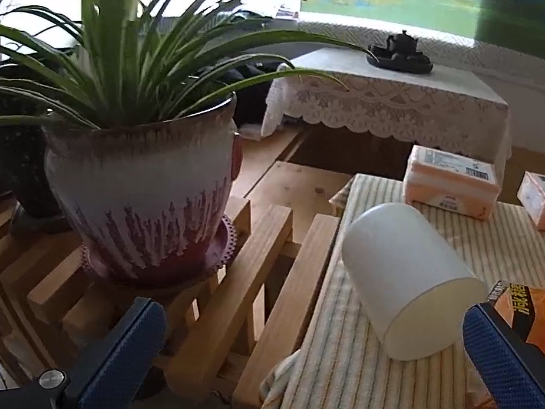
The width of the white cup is 69 mm.
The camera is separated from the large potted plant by 206 mm.
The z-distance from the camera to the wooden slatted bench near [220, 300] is 285 mm.
